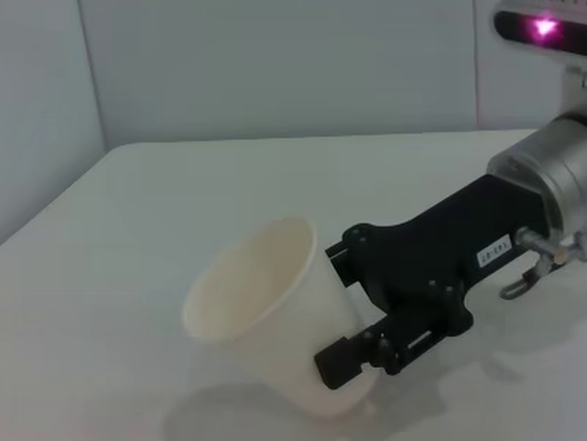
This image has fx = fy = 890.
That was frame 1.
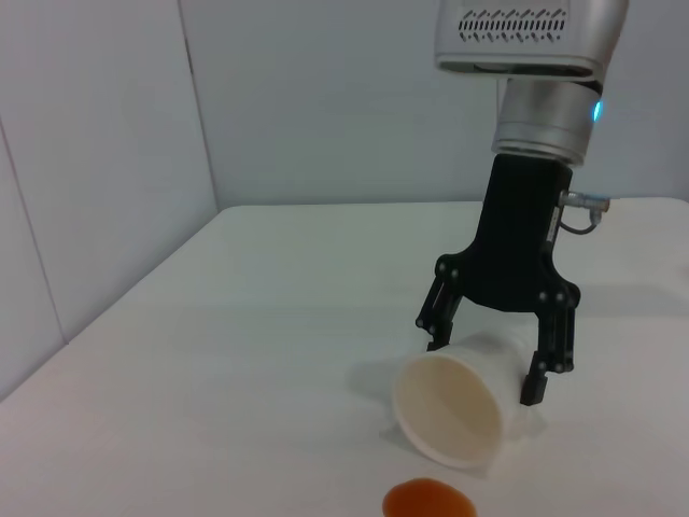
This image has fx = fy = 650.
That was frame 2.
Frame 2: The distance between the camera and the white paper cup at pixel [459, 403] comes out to 40.9 centimetres.
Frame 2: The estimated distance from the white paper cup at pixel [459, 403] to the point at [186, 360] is 24.4 centimetres.
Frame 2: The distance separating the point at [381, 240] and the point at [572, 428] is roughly 37.2 centimetres.
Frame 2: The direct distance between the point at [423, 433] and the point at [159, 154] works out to 49.7 centimetres.
